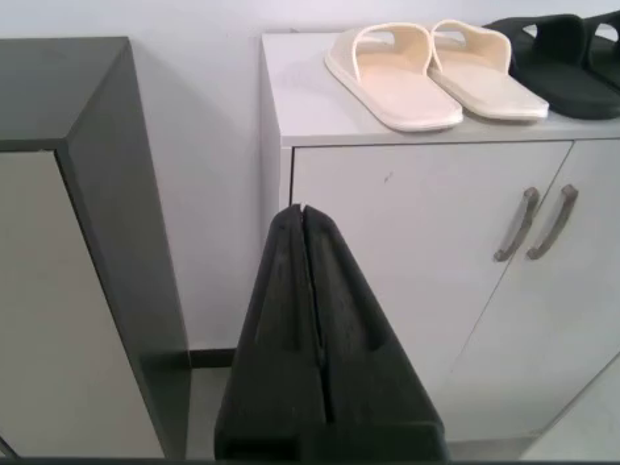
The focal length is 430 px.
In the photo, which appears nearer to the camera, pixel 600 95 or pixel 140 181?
pixel 600 95

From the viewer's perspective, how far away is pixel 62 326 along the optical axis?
427mm

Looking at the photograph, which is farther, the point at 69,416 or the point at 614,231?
the point at 69,416

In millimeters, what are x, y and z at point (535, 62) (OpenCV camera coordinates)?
(214, -162, 432)

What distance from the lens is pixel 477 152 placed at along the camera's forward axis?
0.358 m

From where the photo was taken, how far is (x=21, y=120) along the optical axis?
0.318 meters

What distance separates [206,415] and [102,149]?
0.655 metres

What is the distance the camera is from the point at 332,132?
1.084ft

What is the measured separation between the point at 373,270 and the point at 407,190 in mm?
99

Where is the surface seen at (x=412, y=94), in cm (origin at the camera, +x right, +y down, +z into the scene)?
(8.2, -11.2, 35.7)

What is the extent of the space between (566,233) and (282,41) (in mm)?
353

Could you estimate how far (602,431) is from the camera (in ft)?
2.929

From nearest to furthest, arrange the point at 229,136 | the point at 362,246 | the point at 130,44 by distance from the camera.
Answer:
the point at 362,246, the point at 130,44, the point at 229,136

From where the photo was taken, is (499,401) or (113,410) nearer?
(113,410)

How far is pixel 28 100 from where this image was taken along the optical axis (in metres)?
0.343

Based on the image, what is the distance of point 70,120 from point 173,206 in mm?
320

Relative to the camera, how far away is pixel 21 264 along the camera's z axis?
1.198 feet

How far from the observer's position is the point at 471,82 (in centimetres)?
37.9

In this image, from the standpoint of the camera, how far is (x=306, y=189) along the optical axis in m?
0.357

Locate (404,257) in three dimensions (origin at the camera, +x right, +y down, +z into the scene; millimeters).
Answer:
(91, 25, 428)

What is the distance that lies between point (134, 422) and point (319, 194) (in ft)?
1.475

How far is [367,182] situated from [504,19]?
28.4 cm

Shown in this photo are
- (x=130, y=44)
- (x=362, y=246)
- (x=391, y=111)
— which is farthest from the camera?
(x=130, y=44)
